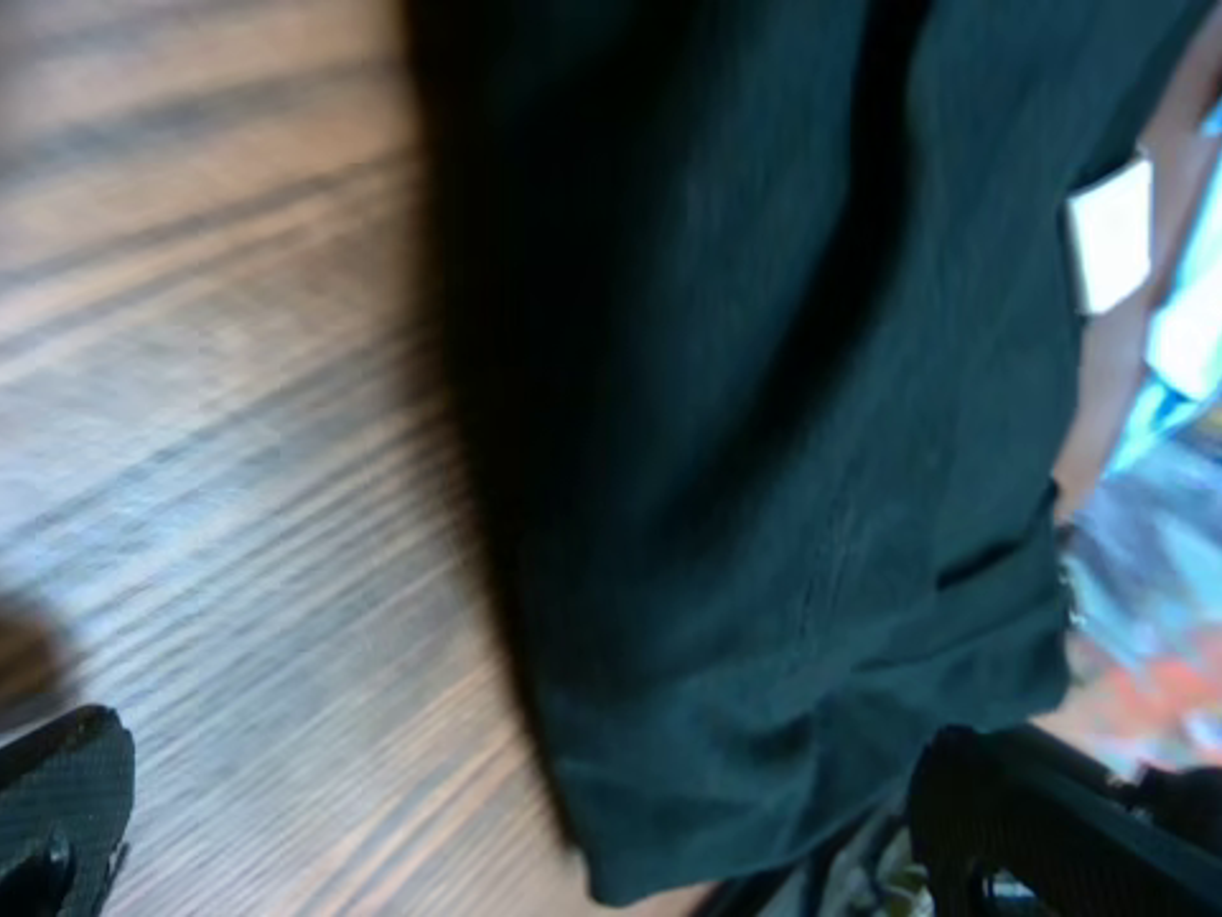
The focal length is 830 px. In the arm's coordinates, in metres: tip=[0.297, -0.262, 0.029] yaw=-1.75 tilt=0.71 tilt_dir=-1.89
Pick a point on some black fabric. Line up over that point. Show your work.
Black fabric: pixel (754, 179)
Where the gripper would land: (343, 580)
Offset right in the picture ≈ 0.037 m
Offset up in the picture ≈ 0.059 m
Picture right, in the arm's axes = (cos(yaw), sin(yaw)) = (cos(-1.75), sin(-1.75)) = (-0.178, -0.984)
Picture up, in the arm's axes = (-sin(yaw), cos(yaw)) = (0.984, -0.178)
Move = offset right × picture right + offset up × picture up = 0.037 × (-0.178, -0.984) + 0.059 × (0.984, -0.178) = (0.051, -0.047) m
New position = tip + move = (0.297, -0.262) + (0.051, -0.047) = (0.348, -0.309) m
Length of the move = √(0.051² + (-0.047)²) = 0.069 m
Lined up to begin with (within 0.02 m)? 0.069 ≥ 0.02, so no
